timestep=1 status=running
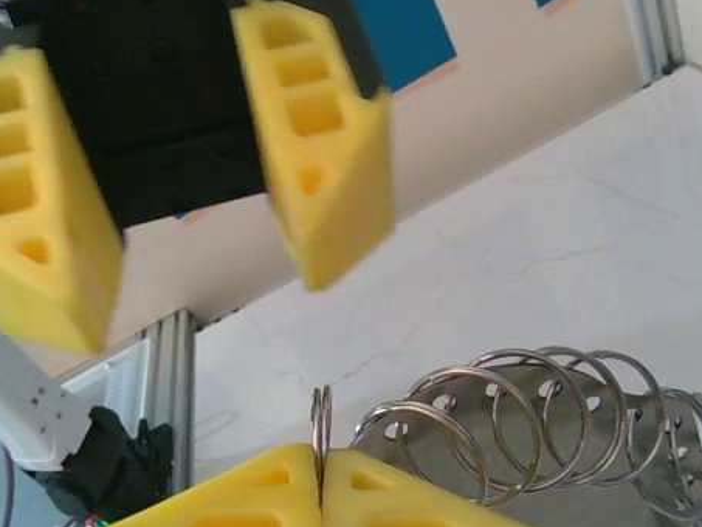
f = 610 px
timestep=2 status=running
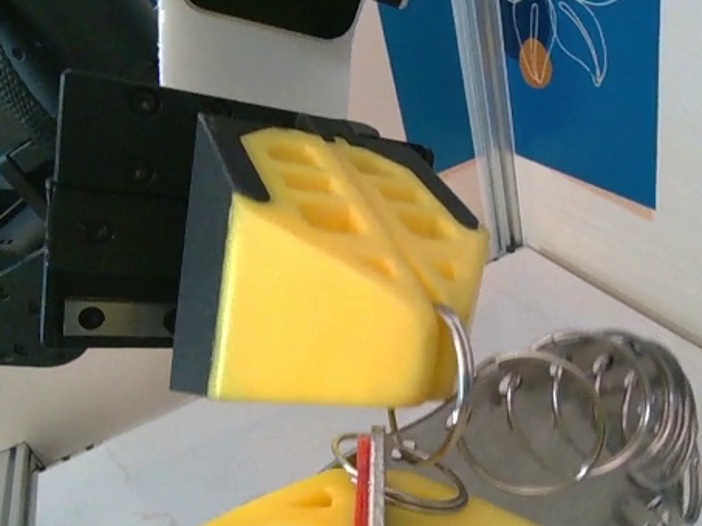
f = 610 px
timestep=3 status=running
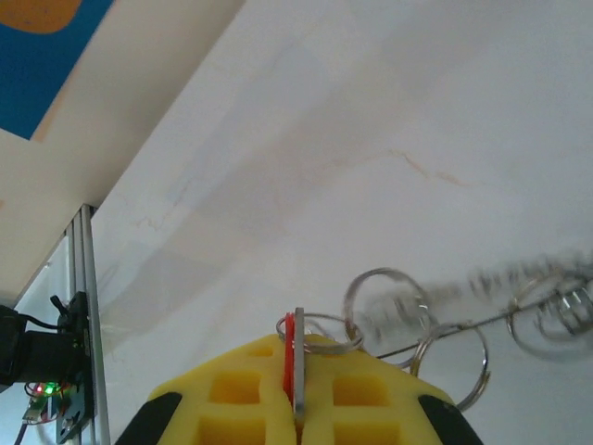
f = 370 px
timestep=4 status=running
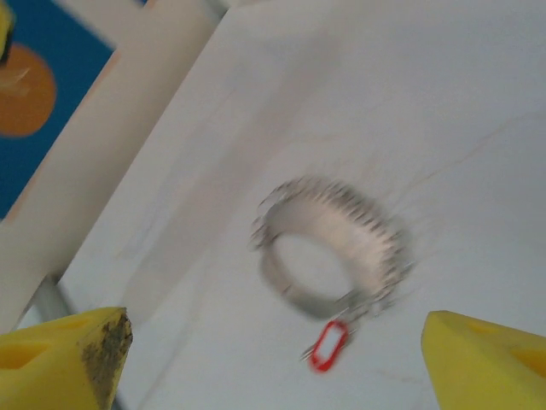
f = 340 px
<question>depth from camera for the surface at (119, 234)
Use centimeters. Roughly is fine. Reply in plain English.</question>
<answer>62 cm, roughly.</answer>
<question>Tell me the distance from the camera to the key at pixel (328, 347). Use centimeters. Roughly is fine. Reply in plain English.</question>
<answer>30 cm, roughly.</answer>
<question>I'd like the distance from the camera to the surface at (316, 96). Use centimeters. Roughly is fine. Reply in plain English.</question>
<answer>Maybe 46 cm.</answer>
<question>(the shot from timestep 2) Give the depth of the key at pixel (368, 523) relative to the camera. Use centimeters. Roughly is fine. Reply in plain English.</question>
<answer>Around 7 cm.</answer>
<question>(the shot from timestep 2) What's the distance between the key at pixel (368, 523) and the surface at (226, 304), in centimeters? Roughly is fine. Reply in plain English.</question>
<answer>It comes to 4 cm.</answer>
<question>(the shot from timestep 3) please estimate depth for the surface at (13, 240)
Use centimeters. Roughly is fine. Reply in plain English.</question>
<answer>Approximately 68 cm.</answer>
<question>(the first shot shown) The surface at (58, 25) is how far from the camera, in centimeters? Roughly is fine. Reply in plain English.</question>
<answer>14 cm or so.</answer>
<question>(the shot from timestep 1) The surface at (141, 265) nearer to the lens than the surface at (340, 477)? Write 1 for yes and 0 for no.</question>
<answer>0</answer>
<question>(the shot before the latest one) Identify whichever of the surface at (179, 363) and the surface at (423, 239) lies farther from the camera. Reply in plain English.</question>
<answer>The more distant is the surface at (179, 363).</answer>
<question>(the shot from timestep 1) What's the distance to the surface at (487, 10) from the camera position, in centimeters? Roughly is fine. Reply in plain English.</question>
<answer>It's roughly 72 cm from the lens.</answer>
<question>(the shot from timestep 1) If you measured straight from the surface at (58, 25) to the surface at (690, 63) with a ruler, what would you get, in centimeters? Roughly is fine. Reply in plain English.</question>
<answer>approx 82 cm</answer>
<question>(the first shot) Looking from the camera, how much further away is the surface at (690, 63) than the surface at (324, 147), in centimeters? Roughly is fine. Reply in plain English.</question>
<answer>Depth difference is 66 cm.</answer>
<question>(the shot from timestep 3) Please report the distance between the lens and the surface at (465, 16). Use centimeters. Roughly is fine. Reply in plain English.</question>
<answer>It's 28 cm away.</answer>
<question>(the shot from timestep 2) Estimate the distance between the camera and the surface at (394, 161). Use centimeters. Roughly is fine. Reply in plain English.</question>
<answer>14 cm.</answer>
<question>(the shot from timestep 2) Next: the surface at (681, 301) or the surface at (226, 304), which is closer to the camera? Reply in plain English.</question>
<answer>The surface at (226, 304), it seems.</answer>
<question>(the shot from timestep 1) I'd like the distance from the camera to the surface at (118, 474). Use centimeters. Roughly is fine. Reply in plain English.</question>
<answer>The camera is 58 cm from the surface at (118, 474).</answer>
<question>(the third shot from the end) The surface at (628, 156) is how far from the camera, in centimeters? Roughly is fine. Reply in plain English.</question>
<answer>Its depth is about 65 cm.</answer>
